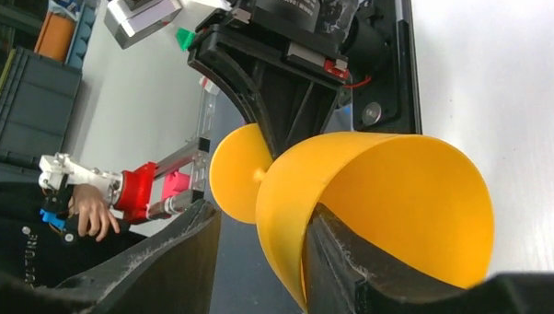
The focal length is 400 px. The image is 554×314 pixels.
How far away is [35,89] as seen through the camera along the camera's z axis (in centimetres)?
192.3

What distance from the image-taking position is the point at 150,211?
0.986 m

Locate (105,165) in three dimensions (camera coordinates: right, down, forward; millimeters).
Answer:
(-905, 44, 2064)

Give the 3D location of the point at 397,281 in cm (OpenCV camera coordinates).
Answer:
(2.2, 2.3, 7.4)

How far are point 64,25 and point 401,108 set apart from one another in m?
2.350

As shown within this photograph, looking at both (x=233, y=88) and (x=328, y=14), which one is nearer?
(x=233, y=88)

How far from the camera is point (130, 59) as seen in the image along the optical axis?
7.626 feet

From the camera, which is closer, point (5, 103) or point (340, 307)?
point (340, 307)

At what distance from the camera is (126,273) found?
0.246 ft

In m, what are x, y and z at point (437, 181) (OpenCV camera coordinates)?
(0.063, 0.010, 0.157)

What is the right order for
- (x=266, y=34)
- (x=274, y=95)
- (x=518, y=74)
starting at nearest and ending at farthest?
1. (x=266, y=34)
2. (x=274, y=95)
3. (x=518, y=74)

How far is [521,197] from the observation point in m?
0.344

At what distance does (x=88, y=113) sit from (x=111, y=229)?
1290 millimetres

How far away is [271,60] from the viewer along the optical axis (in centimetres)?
26.5

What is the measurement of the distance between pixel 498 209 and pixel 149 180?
0.856 m

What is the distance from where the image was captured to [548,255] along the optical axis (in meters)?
0.316

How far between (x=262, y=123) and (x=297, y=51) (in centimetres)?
5.5

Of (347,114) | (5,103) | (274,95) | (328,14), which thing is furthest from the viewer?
(5,103)

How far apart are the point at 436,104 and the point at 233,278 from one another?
1.420 ft

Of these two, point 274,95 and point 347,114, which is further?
point 347,114

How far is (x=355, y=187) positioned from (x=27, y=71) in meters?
2.202

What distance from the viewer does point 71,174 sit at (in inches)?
39.01

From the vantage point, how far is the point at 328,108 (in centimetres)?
29.5
